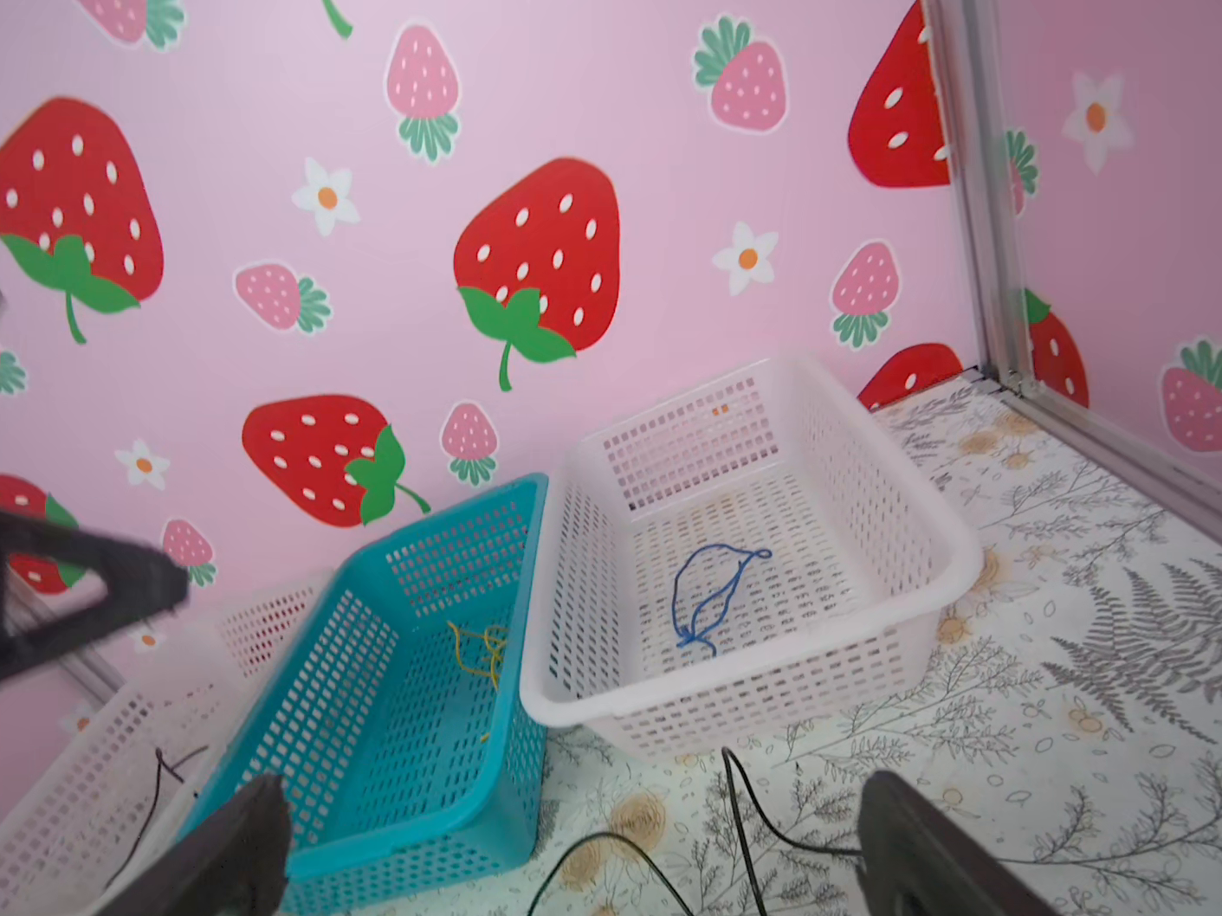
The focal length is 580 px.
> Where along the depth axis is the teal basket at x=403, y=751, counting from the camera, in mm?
Around 516 millimeters
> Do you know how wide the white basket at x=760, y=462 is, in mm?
Around 262 millimeters
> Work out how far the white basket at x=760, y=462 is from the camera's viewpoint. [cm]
Around 59.5 centimeters
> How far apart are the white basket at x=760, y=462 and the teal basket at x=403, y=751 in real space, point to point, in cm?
Around 42.7 centimeters
